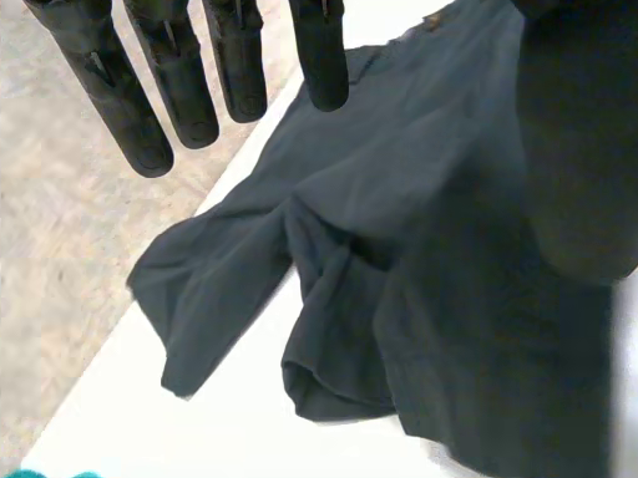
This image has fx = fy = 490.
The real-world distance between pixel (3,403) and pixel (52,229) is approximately 23.3 centimetres.
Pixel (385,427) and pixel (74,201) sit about 55.9 centimetres from each other.
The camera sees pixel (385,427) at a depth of 24.7 centimetres.
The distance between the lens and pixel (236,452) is 31.4 centimetres.
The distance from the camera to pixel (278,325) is 36.8 centimetres.
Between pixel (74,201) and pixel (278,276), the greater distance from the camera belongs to pixel (74,201).
